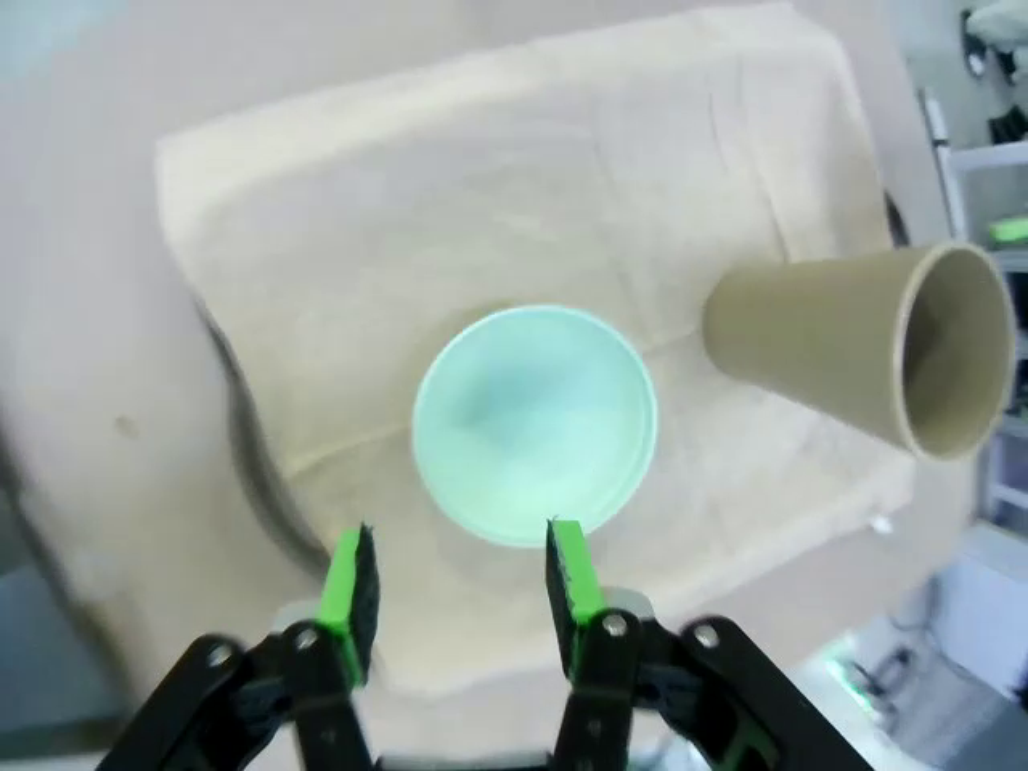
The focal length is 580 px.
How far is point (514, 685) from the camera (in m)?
0.354
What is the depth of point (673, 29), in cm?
28.5
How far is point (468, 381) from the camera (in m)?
0.265
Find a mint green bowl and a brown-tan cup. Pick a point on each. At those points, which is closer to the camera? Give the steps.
Mint green bowl: pixel (534, 424), depth ≈ 27.9 cm
Brown-tan cup: pixel (852, 363), depth ≈ 19.0 cm
Depths: 19.0 < 27.9
Closer: brown-tan cup
